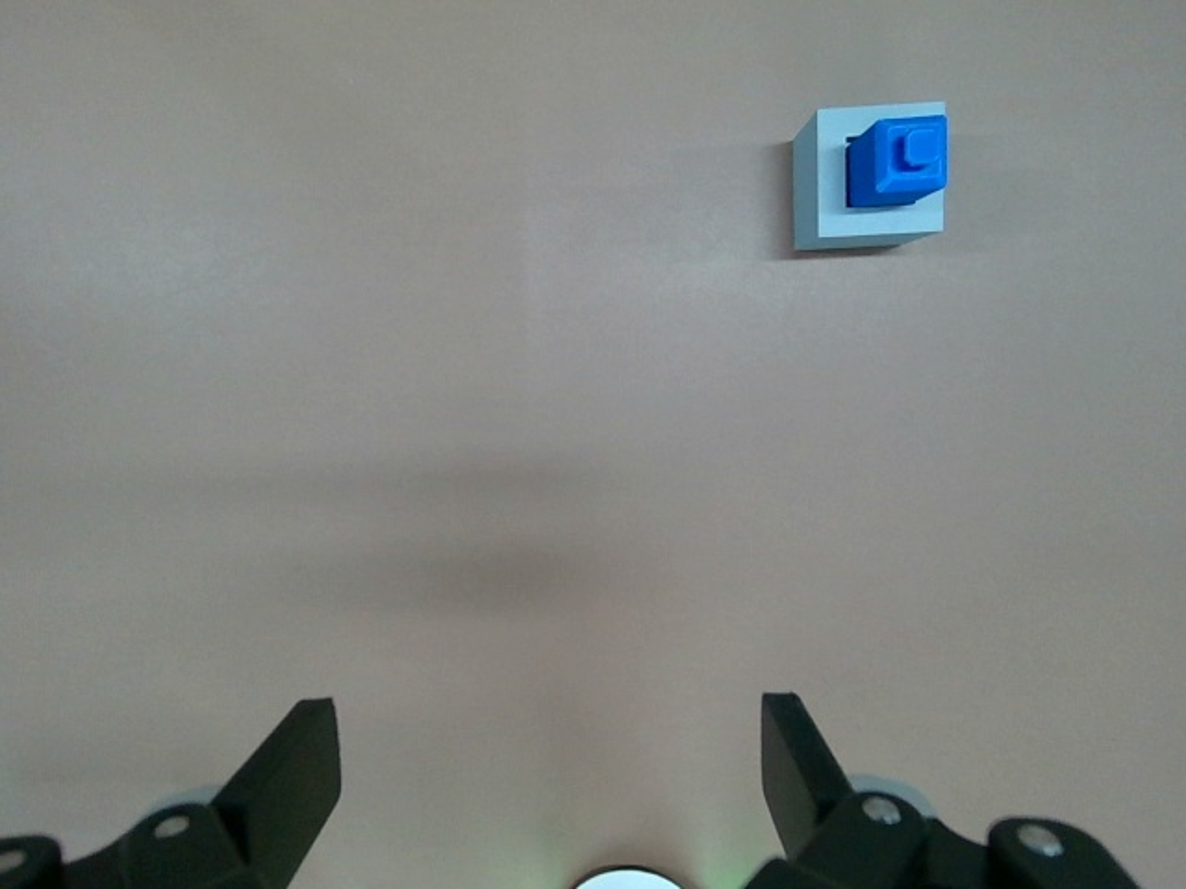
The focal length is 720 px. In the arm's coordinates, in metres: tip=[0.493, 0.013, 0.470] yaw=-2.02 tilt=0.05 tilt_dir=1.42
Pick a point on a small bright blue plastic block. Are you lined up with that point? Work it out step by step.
Small bright blue plastic block: at (899, 156)
Spot straight below the gripper: (619, 429)
Error right in the image ≈ 0.188 m
Error up in the image ≈ 0.191 m
Image right, in the arm's axes = (cos(yaw), sin(yaw)) = (cos(-2.02), sin(-2.02)) = (-0.434, -0.901)
Image up, in the arm's axes = (-sin(yaw), cos(yaw)) = (0.901, -0.434)
Move = error right · image right + error up · image up = 0.188 · (-0.434, -0.901) + 0.191 · (0.901, -0.434) = (0.090, -0.252) m
New position = tip + move = (0.493, 0.013) + (0.090, -0.252) = (0.583, -0.239) m
Length of the move = √(0.090² + (-0.252)²) = 0.268 m
Lined up (within 0.02 m)? 0.268 ≥ 0.02, so no
